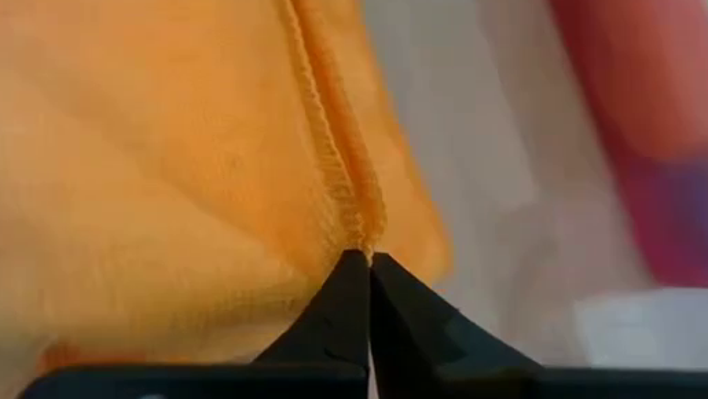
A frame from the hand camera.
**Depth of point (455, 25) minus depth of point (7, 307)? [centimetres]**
12.9 cm

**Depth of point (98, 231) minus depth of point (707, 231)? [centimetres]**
-10.4 cm

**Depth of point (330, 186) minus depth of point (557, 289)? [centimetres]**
-6.4 cm

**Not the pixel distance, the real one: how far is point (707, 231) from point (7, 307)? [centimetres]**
28.7 cm

